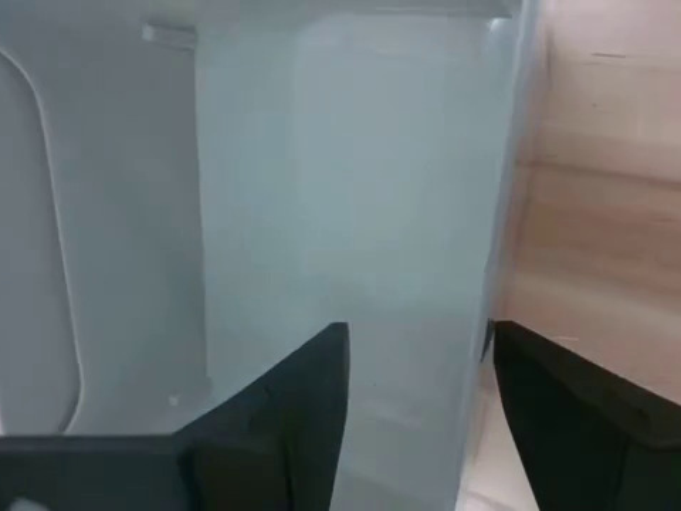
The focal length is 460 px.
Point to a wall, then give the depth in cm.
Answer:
(502, 213), 13.7 cm

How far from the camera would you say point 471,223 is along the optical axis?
0.142 meters

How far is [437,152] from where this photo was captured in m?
0.141

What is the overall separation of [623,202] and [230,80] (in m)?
0.136

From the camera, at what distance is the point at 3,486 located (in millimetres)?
39

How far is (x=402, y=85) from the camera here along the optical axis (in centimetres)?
14.1

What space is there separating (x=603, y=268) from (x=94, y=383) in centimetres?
18.4

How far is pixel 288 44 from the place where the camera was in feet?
0.511

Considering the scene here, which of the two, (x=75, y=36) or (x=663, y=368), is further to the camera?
(x=75, y=36)

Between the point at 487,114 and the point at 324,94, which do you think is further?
the point at 324,94

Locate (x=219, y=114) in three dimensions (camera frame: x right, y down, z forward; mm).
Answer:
(-45, -53, 176)

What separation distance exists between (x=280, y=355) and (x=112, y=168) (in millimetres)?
94

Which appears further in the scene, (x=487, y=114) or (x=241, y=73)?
(x=241, y=73)

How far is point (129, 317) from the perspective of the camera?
18.6 centimetres

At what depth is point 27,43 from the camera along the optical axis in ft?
0.479

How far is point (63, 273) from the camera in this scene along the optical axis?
168 millimetres

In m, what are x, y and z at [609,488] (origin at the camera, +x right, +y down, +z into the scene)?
(0.037, 0.032, 0.059)

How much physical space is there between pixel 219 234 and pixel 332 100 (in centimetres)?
7.4
